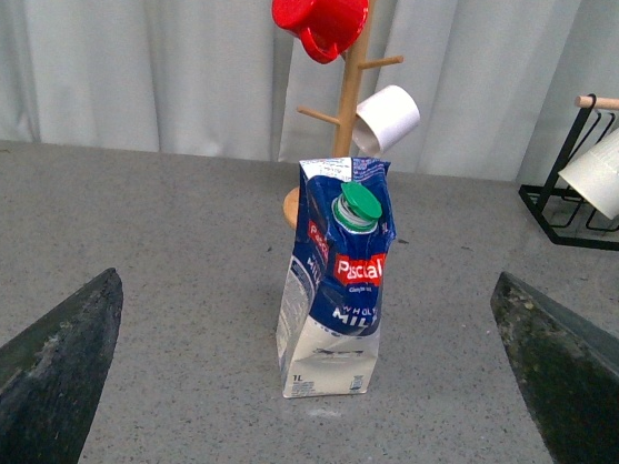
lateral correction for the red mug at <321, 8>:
right
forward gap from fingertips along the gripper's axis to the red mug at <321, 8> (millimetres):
364
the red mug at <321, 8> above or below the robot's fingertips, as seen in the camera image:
above
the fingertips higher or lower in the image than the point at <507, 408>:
higher
